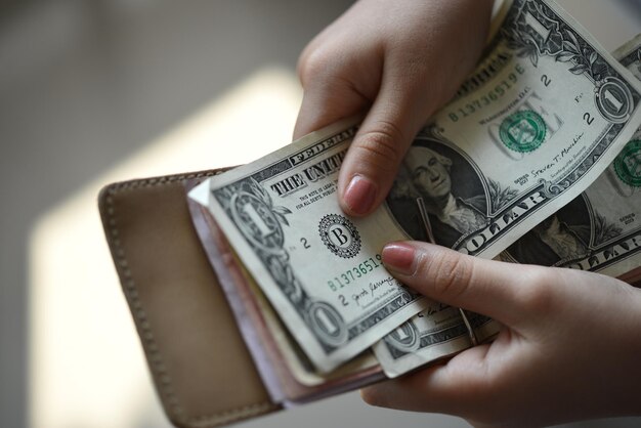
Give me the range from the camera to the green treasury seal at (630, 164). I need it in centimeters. 30.3
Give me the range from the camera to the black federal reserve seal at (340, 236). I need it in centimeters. 27.6
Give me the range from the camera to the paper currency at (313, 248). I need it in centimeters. 27.0
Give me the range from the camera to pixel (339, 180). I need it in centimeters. 28.4
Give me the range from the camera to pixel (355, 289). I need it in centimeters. 26.8
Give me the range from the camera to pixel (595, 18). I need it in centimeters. 37.0
